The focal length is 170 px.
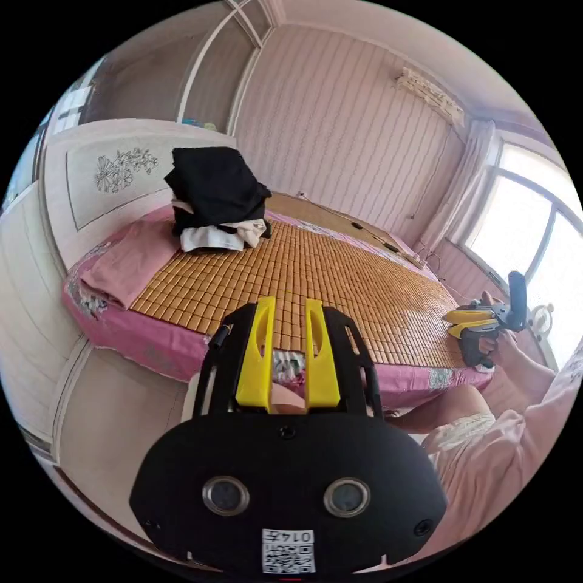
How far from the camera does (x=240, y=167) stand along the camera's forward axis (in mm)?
420

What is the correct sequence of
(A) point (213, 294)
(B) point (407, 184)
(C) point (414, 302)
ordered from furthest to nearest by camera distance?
(B) point (407, 184)
(C) point (414, 302)
(A) point (213, 294)

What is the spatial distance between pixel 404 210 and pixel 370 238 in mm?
1076

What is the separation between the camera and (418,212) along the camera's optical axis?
172.6cm

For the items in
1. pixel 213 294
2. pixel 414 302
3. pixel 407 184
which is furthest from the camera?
pixel 407 184

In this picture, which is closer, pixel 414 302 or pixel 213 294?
pixel 213 294

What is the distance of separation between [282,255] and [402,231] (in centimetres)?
212.4

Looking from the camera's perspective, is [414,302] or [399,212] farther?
[399,212]

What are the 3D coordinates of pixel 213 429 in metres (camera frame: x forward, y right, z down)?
(0.044, -0.027, 0.045)

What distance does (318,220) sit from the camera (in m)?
1.227

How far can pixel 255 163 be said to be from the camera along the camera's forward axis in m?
1.470

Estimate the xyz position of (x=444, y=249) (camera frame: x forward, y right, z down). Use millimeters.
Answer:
(1596, 1902, -612)

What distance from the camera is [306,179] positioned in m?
1.600

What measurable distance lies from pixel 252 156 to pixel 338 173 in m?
0.938

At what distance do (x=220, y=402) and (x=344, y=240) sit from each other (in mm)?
1128

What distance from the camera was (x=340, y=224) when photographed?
1.354 metres

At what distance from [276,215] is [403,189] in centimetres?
172.7

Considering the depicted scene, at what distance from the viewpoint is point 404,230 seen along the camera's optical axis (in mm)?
1919

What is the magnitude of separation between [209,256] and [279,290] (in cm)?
25.1

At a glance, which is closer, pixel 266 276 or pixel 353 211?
pixel 266 276

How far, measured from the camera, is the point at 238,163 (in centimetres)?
41.8

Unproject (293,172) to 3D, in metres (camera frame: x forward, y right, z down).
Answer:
(1.545, 0.000, -1.345)

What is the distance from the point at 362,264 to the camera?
0.824 metres
